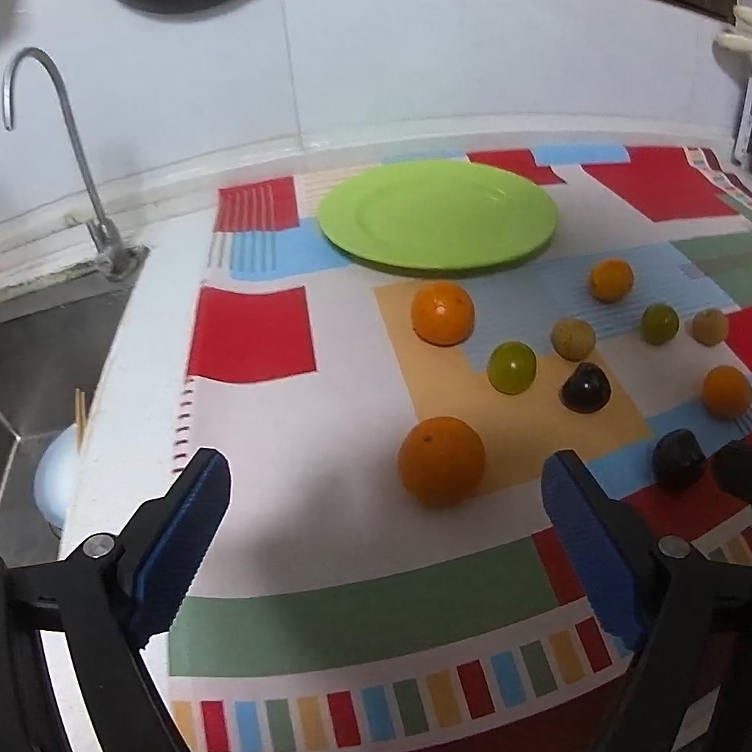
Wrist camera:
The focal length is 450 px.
- Which object is physically narrower, the small orange fruit at column 441, row 452 or the dark fruit at column 584, row 393?
- the dark fruit
- Considering only the image's vertical axis, to reach the green plate at column 421, row 214, which way does the small orange fruit at column 441, row 452 need to move?
- up
- What horizontal direction, left or right, takes the small orange fruit at column 441, row 452 to the dark fruit at column 584, row 393 in this picture?
- right
- If the robot picked up the green plate at column 421, row 214, would it need to carry it left or right to reach the dark fruit at column 584, row 393?
- right
- For moving the dark fruit at column 584, row 393 to the green plate at column 421, row 214, state the direction in the image: up or down.
- up
